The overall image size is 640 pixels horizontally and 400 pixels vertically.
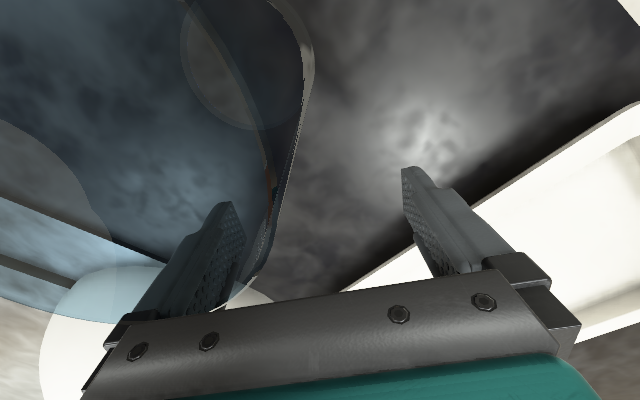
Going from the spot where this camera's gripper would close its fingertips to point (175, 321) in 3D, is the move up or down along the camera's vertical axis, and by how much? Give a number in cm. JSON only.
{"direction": "down", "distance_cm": 2.8}

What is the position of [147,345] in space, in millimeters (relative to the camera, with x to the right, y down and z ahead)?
(-41, 35, 64)

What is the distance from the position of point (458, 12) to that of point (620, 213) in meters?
0.238

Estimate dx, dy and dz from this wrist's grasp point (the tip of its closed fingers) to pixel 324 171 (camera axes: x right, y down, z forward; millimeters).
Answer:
(5, -29, 87)

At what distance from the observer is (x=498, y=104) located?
0.201m

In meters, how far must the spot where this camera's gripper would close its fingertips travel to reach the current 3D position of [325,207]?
0.109

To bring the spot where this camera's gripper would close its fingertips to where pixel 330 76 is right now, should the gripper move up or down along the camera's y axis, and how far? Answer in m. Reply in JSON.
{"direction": "up", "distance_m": 0.095}

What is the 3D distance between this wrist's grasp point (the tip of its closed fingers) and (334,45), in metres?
0.116

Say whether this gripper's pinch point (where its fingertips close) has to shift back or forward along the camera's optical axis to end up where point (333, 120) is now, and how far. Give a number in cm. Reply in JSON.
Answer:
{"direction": "forward", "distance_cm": 6.1}

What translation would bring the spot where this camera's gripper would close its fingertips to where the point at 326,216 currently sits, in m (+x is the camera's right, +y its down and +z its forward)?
(0.007, 0.013, 0.115)

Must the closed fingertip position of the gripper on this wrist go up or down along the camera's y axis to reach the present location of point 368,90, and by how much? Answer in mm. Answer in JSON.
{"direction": "up", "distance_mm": 86}

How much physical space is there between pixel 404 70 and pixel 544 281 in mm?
169

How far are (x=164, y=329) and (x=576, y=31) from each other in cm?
27.3

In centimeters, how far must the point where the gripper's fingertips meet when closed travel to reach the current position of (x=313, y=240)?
14.0

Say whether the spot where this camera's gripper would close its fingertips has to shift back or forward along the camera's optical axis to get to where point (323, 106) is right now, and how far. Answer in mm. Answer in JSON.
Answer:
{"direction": "forward", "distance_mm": 55}

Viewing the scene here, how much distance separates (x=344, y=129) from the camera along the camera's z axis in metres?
0.218

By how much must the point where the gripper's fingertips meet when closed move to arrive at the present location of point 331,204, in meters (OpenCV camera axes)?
(0.012, 0.001, 0.107)

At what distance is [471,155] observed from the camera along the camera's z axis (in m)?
0.225

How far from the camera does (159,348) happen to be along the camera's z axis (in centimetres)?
6.2

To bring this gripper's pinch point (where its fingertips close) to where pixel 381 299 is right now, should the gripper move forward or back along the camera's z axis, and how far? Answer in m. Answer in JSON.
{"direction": "back", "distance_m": 0.092}
